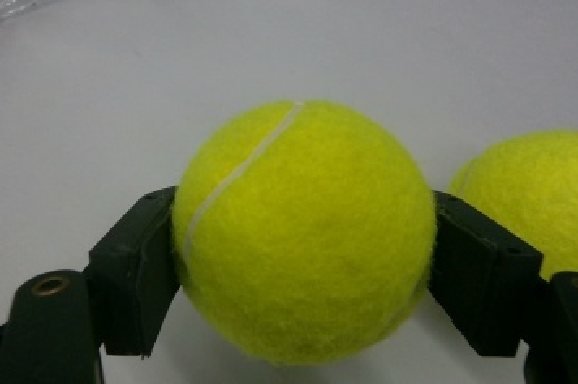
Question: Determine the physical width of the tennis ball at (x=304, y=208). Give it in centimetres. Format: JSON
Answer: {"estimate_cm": 5.7}

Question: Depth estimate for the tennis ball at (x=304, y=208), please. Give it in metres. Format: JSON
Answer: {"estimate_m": 0.068}

